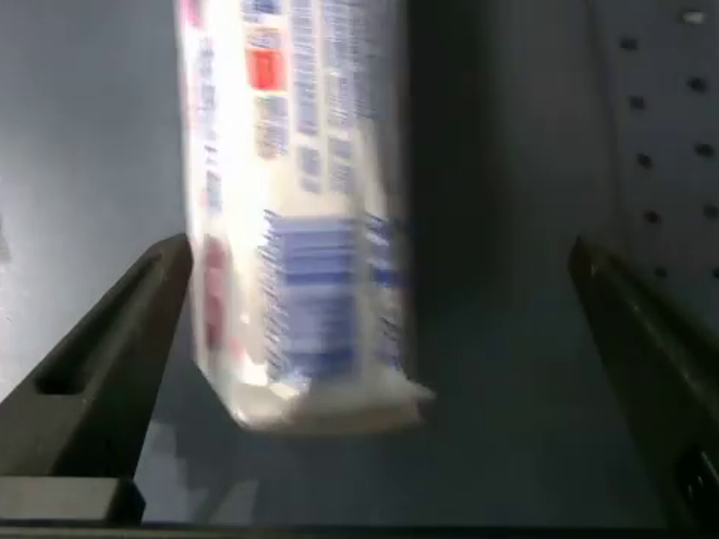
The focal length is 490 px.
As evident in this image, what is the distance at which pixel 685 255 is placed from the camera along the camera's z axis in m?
0.208

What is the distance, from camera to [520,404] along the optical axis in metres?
0.232

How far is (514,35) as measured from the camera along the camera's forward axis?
0.707 ft

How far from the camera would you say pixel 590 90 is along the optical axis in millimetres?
219

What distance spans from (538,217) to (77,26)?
19.2 centimetres

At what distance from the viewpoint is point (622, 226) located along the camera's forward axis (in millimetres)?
227

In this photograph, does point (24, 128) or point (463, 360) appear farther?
point (463, 360)

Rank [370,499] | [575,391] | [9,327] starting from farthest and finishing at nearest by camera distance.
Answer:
[575,391] > [370,499] > [9,327]

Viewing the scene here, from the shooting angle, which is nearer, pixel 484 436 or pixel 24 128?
pixel 24 128

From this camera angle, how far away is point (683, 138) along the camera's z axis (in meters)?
0.197

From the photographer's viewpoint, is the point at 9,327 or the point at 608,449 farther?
the point at 608,449

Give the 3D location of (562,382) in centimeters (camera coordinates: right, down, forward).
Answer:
(9.7, 5.4, 24.4)

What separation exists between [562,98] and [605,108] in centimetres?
1.9

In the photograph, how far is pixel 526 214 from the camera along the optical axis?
0.228 m

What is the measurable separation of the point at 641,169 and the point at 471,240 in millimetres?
75

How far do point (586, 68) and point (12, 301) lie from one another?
0.757ft

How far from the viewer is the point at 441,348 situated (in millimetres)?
209

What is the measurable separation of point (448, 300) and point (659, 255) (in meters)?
0.091

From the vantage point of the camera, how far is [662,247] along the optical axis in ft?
0.703

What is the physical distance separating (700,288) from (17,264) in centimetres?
24.3

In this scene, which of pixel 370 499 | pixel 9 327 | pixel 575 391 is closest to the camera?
pixel 9 327

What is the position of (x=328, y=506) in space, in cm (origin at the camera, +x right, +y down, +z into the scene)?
(-1.2, 8.8, 18.5)

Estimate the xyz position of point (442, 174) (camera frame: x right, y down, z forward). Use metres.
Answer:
(0.034, -0.039, 0.207)
